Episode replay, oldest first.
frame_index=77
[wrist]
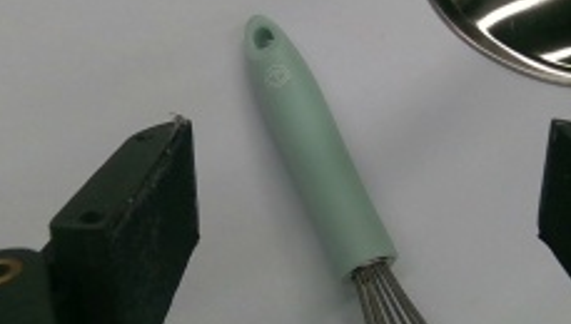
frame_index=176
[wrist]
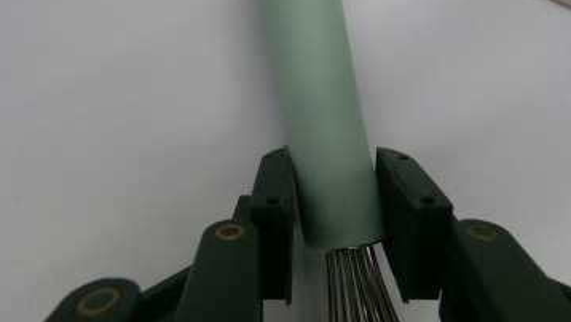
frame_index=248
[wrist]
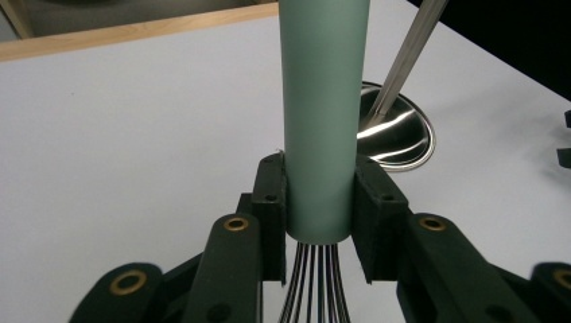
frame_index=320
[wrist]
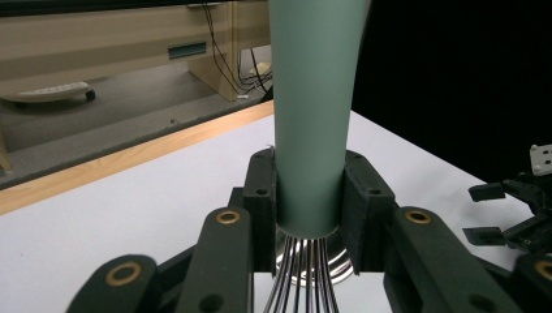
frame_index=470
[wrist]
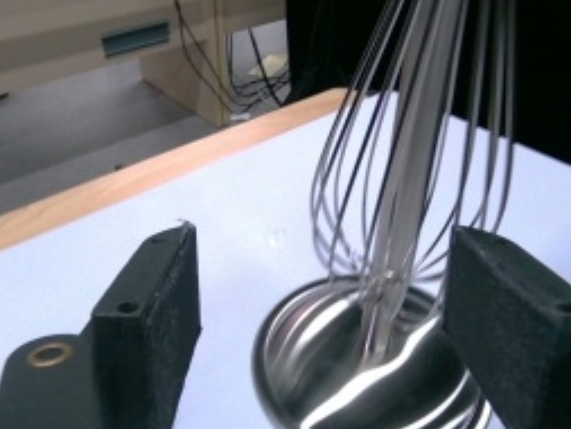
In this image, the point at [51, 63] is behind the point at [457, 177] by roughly 0.853 m.
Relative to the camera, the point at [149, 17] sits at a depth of 1.436 m.
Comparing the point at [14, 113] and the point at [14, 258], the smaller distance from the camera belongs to the point at [14, 258].
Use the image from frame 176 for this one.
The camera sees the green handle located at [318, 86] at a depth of 0.079 m.
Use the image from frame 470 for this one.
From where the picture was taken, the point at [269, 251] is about 0.384 m away.
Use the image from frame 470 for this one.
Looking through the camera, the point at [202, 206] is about 0.429 m away.
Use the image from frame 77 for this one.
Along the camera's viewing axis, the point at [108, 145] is 0.227 m out.
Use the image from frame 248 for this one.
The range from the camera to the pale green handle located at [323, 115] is 0.076 m.
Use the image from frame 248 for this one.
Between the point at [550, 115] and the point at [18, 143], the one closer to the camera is the point at [18, 143].
